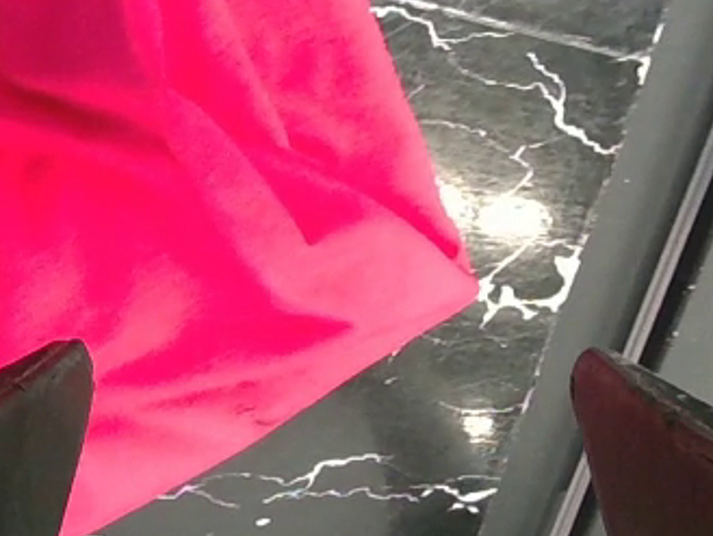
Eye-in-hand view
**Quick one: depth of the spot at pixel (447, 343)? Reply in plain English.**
The camera is separated from the spot at pixel (447, 343) by 277 mm.

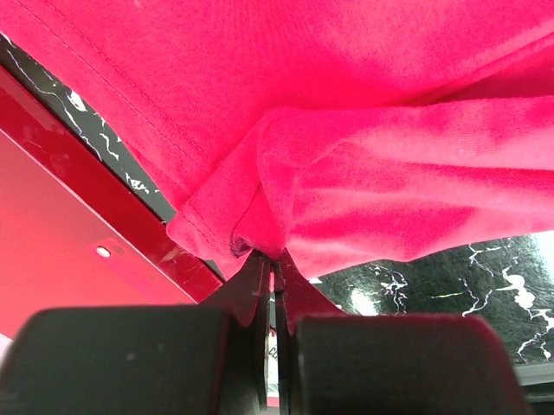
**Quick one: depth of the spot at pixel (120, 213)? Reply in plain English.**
The camera is separated from the spot at pixel (120, 213) by 169 mm.

